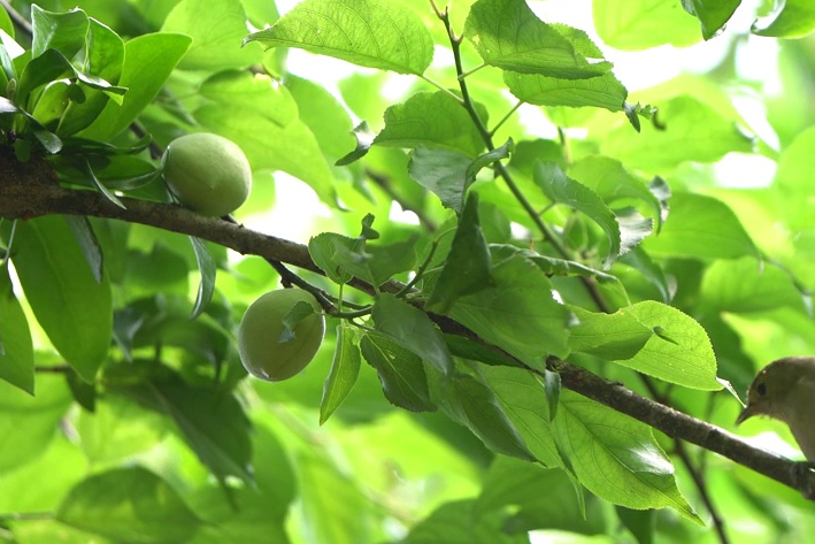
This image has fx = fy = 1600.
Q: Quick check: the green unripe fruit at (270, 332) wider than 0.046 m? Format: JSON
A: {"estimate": false}
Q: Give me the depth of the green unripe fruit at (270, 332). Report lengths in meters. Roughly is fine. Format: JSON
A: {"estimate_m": 0.42}
